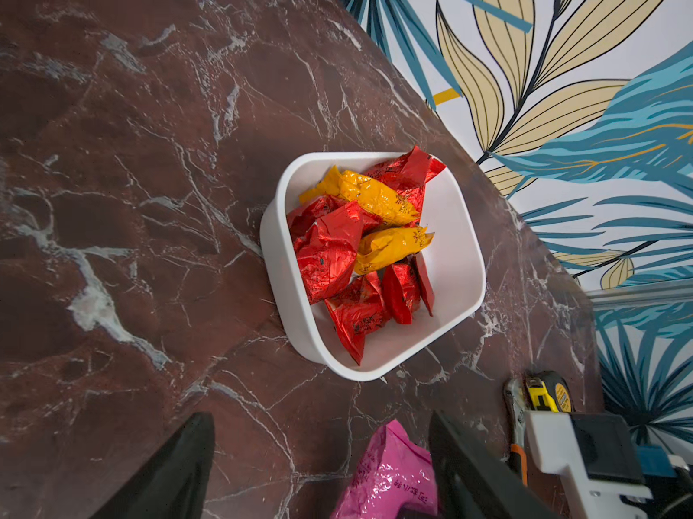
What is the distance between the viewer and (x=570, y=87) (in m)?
0.460

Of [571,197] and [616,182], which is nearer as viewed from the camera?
[616,182]

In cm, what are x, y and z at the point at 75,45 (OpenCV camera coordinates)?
(-19.3, -14.3, 18.9)

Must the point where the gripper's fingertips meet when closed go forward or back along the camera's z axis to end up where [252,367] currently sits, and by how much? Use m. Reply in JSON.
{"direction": "forward", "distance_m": 0.125}

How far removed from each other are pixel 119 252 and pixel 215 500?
0.168 metres

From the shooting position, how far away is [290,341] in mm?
239

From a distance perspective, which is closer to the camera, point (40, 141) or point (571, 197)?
point (40, 141)

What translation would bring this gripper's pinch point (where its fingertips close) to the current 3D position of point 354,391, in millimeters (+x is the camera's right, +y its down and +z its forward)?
(15, 66, 182)

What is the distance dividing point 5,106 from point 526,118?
62.5cm

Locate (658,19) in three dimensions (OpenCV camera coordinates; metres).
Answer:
(0.373, -0.271, 0.384)

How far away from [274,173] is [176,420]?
0.663 ft

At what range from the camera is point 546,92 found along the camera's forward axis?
1.547 feet

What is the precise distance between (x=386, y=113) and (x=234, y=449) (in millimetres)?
405

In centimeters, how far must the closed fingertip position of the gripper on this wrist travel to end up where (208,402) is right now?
14.1

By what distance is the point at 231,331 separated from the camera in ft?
0.710

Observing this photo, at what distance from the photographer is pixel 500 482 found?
0.223 feet

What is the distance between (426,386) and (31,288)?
13.79 inches

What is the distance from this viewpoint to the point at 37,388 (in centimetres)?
14.4

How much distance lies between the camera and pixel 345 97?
36.3 cm

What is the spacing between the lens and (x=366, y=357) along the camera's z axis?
0.793 ft

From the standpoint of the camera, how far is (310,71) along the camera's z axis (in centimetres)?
33.4

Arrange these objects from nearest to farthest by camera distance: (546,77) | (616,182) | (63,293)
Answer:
(63,293) → (546,77) → (616,182)

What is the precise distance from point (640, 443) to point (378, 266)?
0.795m

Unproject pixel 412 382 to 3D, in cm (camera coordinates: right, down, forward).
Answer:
(7.1, 12.6, 32.7)

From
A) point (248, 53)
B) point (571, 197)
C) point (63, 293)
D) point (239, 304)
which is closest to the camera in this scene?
point (63, 293)

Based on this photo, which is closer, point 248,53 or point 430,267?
point 248,53

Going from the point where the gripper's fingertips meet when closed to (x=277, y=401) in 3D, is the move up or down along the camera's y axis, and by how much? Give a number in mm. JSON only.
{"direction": "down", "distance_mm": 55}
